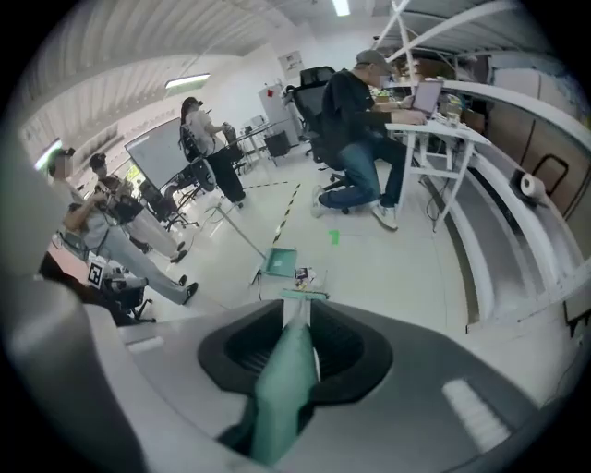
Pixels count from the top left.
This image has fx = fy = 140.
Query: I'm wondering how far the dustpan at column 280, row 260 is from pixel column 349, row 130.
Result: 1.10 m
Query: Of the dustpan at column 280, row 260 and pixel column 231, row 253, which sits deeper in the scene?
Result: pixel column 231, row 253
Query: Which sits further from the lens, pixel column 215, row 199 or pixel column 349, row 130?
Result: pixel column 215, row 199
